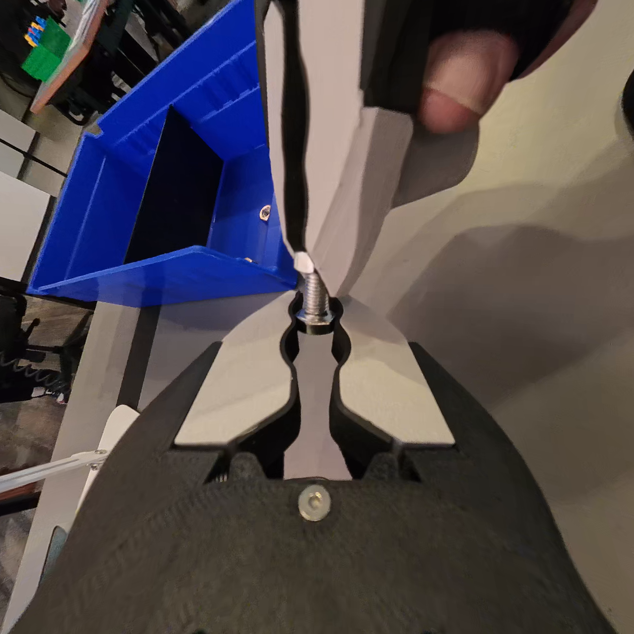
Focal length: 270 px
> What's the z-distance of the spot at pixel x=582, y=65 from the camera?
6.6 inches.
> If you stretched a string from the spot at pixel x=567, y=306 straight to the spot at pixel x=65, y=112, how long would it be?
It comes to 122.9 inches.
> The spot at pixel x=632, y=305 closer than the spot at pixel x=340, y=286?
nope
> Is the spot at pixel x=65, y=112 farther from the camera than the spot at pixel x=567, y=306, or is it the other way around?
The spot at pixel x=65, y=112 is further.
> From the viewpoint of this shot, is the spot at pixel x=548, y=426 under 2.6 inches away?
nope
